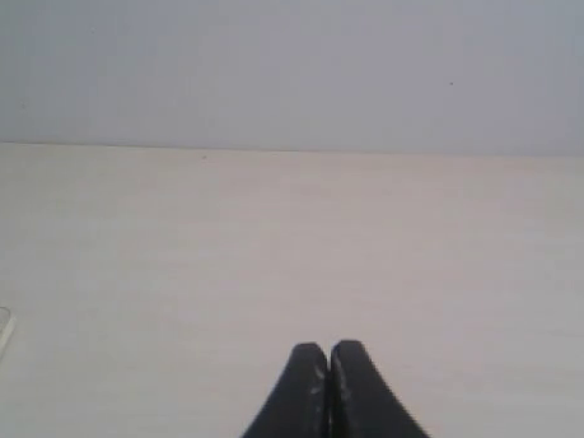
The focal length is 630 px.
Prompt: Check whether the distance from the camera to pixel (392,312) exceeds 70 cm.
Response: No.

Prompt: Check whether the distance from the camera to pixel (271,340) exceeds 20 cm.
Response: Yes.

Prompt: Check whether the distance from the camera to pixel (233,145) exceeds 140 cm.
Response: No.

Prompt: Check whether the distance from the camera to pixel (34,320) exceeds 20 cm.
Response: Yes.

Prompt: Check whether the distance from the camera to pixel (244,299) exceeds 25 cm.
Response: Yes.

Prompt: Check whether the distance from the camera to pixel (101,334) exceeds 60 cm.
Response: No.

